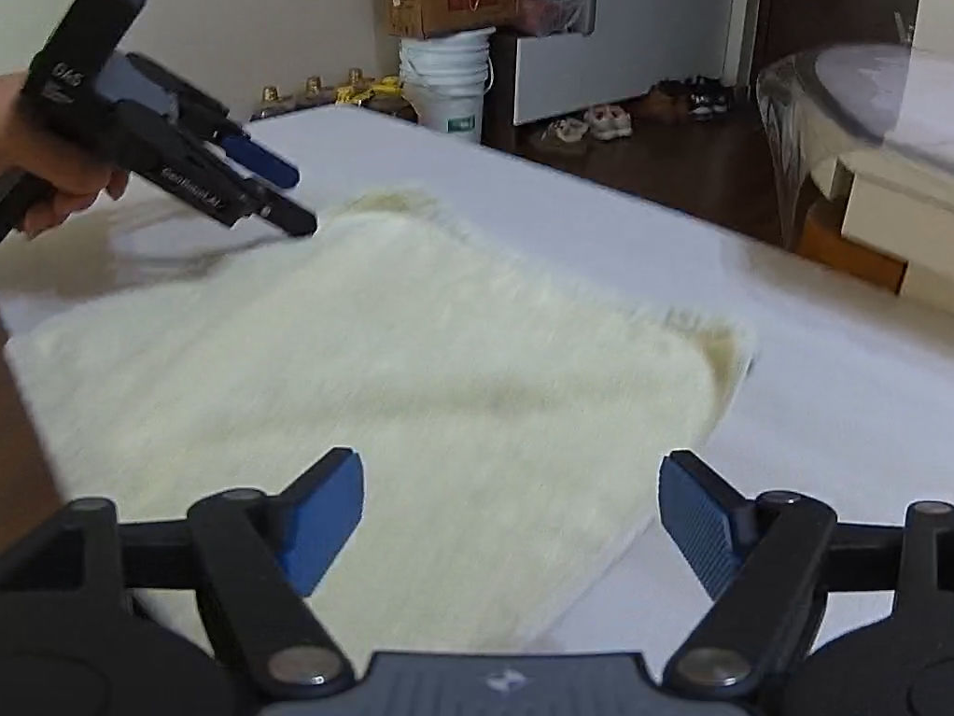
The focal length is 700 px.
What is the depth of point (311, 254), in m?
0.390
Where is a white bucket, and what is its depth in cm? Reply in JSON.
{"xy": [450, 81], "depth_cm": 212.8}
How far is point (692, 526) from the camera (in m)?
0.110
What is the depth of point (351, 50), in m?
2.148
